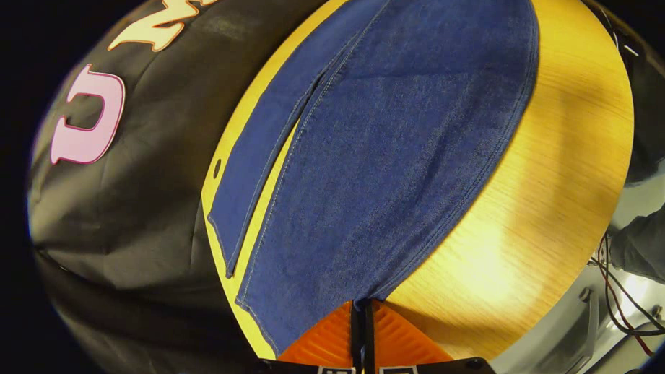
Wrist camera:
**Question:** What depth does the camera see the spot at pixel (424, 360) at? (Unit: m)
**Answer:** 0.060 metres

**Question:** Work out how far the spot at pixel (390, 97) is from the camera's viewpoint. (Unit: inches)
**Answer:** 6.1 inches

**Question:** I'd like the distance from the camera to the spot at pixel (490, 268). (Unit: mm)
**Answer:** 83 millimetres

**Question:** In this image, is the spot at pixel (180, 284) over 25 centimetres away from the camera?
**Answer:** Yep

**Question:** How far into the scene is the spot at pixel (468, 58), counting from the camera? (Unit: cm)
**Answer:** 11.2 centimetres

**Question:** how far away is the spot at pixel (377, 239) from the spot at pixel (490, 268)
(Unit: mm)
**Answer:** 69 millimetres

